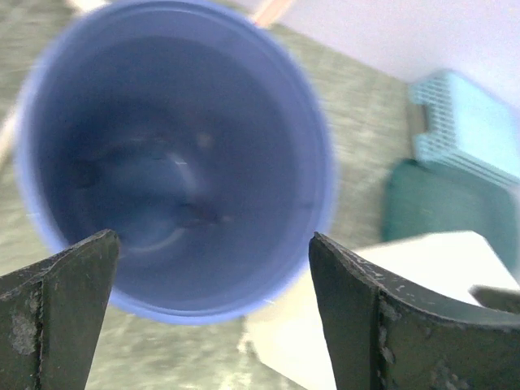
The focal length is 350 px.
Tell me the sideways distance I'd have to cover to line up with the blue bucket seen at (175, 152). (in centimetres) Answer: left: 6.7
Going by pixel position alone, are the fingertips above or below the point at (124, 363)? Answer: above
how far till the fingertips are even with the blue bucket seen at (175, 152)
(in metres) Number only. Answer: 0.276
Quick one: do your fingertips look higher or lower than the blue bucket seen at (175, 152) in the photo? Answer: lower
